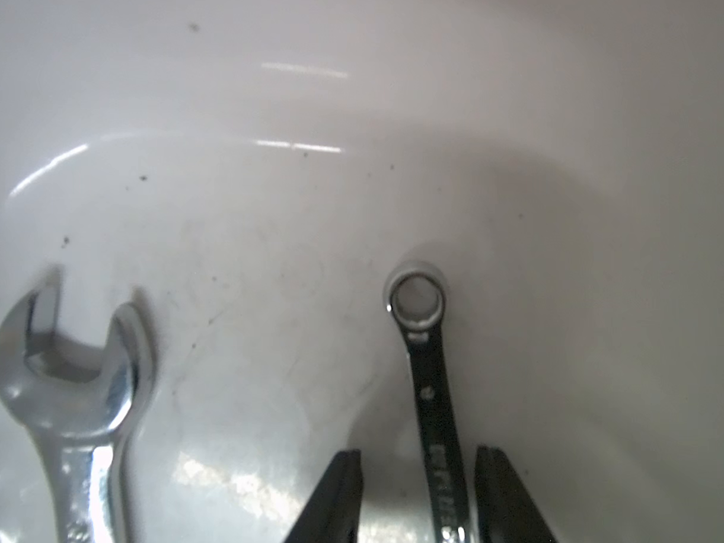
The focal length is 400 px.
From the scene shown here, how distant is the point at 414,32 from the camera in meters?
0.081

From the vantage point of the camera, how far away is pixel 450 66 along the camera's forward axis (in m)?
0.082

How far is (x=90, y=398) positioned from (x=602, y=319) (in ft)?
0.386

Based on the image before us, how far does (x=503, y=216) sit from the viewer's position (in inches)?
3.37

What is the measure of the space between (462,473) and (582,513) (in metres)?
0.032

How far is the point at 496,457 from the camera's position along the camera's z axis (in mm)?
89

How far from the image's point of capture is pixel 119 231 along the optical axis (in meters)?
0.095

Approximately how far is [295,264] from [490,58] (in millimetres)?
60

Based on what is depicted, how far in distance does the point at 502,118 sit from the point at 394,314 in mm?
47

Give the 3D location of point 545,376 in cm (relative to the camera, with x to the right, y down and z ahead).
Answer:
(4.3, 2.3, 9.0)

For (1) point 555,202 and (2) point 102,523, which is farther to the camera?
(2) point 102,523

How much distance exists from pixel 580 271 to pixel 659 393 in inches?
1.33

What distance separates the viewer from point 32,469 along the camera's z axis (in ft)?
0.355

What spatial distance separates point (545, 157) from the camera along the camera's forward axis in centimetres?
8.2

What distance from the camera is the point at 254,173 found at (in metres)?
0.089

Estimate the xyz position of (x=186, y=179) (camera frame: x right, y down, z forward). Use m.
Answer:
(-0.037, -0.019, 0.091)

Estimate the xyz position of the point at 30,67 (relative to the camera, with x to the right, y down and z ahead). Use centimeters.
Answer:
(-6.8, -4.0, 9.0)

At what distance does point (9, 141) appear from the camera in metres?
0.093

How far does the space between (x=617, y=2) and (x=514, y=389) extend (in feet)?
0.274
